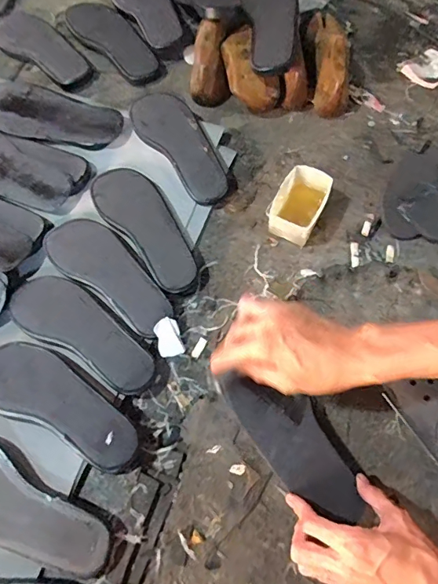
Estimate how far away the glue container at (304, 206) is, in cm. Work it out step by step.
Edges: (316, 168), (281, 238)
Physical size: about 11.8 cm
Apparent size = sqrt((316 - 281)^2 + (238 - 168)^2) = 78 px
Focal length: about 440 px
Distance from the camera = focal length * physical size / apparent size = 440 * 11.8 / 78 = 66.6 cm
